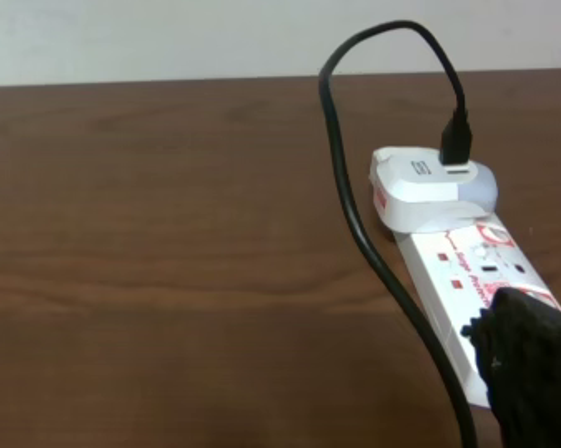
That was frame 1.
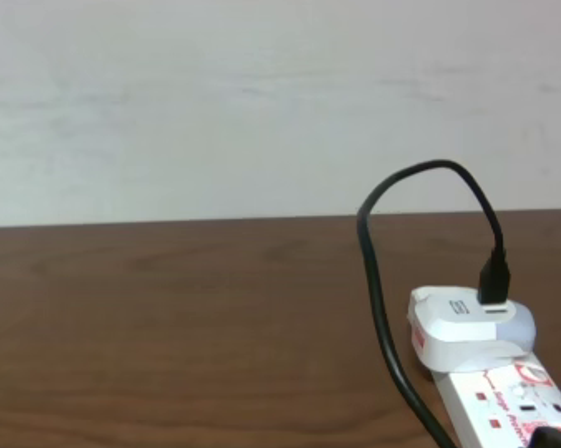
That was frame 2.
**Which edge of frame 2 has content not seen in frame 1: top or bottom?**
top

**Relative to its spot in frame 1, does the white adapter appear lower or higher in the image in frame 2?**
lower

